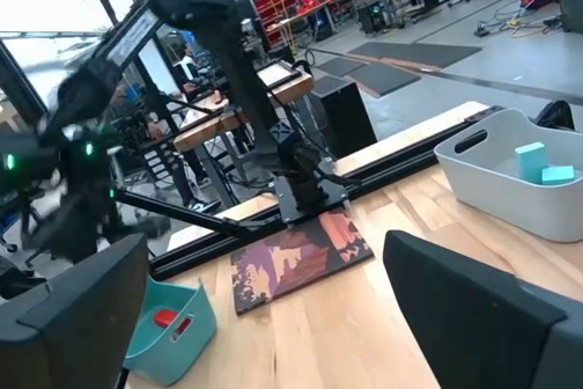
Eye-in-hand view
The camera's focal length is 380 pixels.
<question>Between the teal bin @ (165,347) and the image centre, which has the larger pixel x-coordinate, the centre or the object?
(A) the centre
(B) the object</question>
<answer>(A) the centre</answer>
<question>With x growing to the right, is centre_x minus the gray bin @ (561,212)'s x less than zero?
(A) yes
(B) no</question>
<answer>(A) yes</answer>
